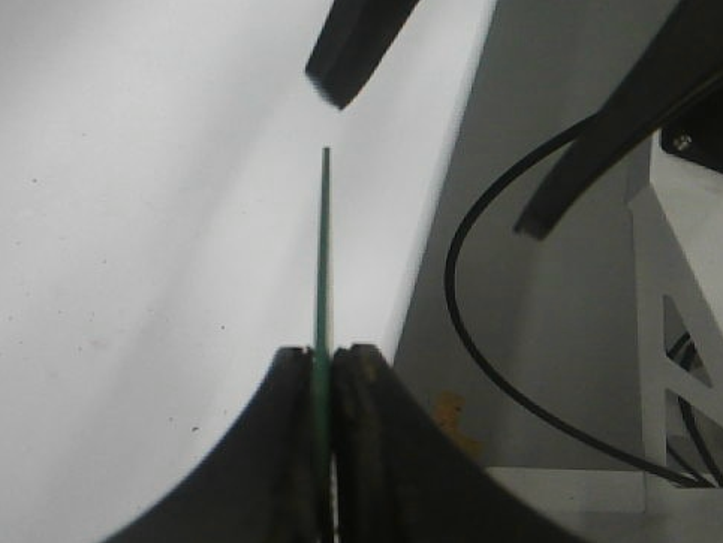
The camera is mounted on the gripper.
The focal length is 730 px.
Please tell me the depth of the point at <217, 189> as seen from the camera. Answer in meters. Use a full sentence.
The distance from the camera to the point at <217, 189> comes out to 0.323 m.
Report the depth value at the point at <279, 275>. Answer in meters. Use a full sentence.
Looking through the camera, the point at <279, 275> is about 0.312 m away.
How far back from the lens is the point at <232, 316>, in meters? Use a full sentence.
In this image, the depth of the point at <232, 316> is roughly 0.298 m.
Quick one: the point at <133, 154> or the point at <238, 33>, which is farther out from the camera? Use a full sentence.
Looking at the point at <238, 33> and the point at <133, 154>, the one further back is the point at <238, 33>.
